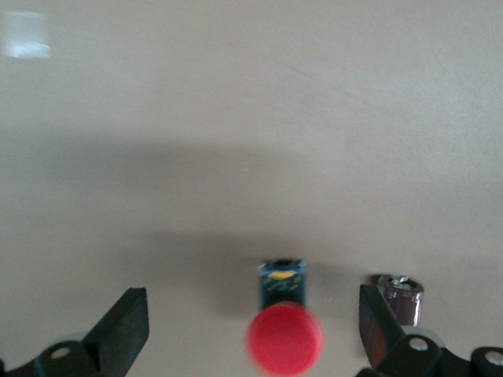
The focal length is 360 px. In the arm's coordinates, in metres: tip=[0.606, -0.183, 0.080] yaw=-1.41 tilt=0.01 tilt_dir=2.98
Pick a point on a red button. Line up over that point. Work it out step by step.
Red button: pixel (284, 337)
Going straight down, the gripper lands at: (263, 235)
Error right in the image ≈ 0.013 m
Error up in the image ≈ -0.037 m
Image right, in the arm's axes = (cos(yaw), sin(yaw)) = (cos(-1.41), sin(-1.41)) = (0.160, -0.987)
Image up, in the arm's axes = (-sin(yaw), cos(yaw)) = (0.987, 0.160)
Move = error right * image right + error up * image up = 0.013 * (0.160, -0.987) + (-0.037) * (0.987, 0.160) = (-0.034, -0.019) m
Target = tip + move = (0.606, -0.183) + (-0.034, -0.019) = (0.572, -0.202) m
Distance to move = sqrt((-0.034)^2 + (-0.019)^2) = 0.039 m
Lined up already (within 0.02 m)? 0.039 >= 0.02, so no
